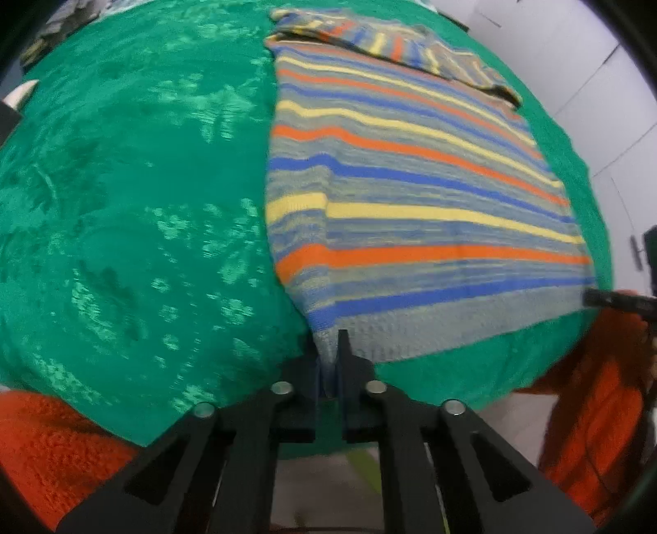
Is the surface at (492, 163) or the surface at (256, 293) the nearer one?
The surface at (256, 293).
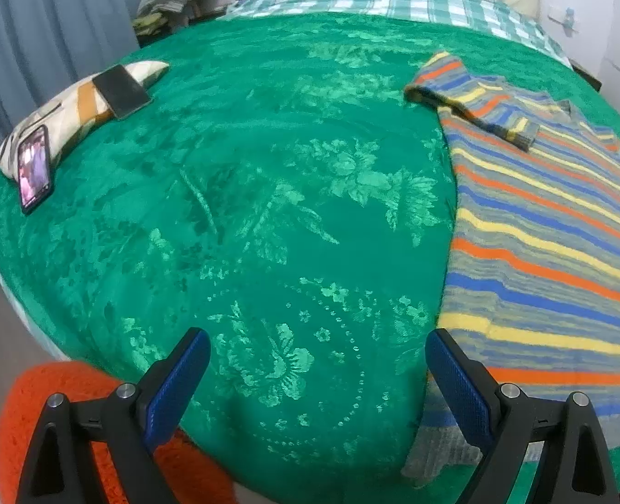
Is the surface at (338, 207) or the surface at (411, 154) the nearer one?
The surface at (338, 207).
